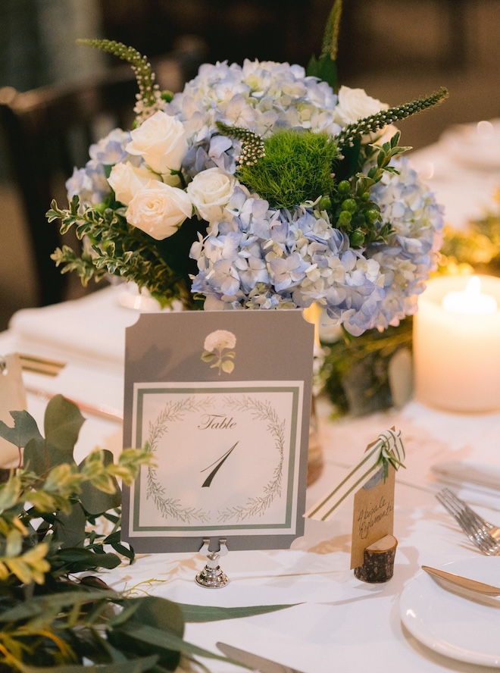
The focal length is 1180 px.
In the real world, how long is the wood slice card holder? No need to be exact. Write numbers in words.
forty-one millimetres

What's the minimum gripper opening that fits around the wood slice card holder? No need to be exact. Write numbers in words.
twenty-seven millimetres

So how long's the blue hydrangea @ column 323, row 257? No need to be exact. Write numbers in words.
one hundred eighty-six millimetres

